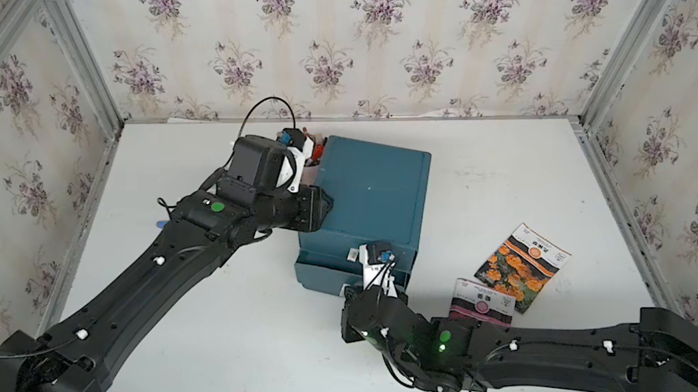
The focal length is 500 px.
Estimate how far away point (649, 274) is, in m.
1.01
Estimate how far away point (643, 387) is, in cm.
43.0
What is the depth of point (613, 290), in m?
0.95
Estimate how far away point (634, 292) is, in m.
0.95
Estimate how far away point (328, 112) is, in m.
1.25
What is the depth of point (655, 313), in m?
0.47
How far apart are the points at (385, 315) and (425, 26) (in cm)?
70.7
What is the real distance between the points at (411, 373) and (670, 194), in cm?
73.9
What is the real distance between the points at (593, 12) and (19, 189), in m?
1.19
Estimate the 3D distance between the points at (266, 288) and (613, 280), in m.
0.67
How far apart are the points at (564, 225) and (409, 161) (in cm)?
42.1
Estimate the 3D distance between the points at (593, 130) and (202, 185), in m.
1.05
